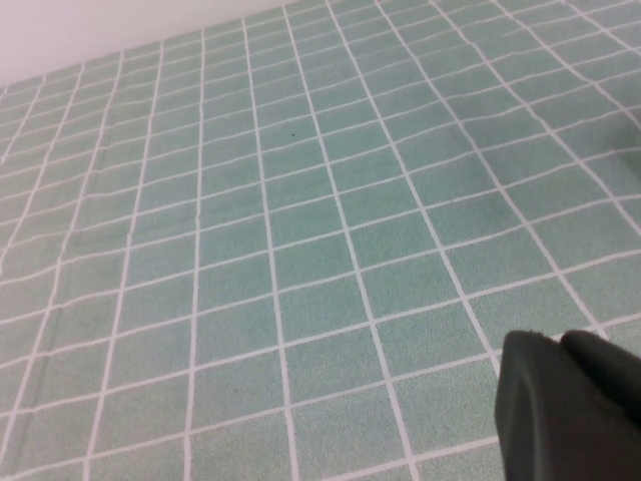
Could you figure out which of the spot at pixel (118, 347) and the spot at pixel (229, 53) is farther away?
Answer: the spot at pixel (229, 53)
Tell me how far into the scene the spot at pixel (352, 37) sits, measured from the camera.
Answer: 68.9 cm
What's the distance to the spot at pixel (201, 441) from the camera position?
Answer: 33.0 cm
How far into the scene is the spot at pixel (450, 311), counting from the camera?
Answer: 34.8 cm
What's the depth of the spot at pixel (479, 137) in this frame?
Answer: 47.1 cm
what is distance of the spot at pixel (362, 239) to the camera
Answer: 41.8 cm
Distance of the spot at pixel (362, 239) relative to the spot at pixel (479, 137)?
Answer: 13.5 cm
